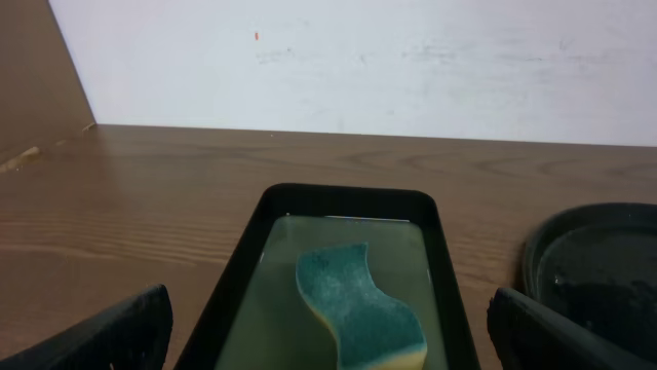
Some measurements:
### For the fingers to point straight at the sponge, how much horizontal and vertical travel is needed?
right by 30 millimeters / down by 122 millimeters

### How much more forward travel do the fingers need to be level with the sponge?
103 millimeters

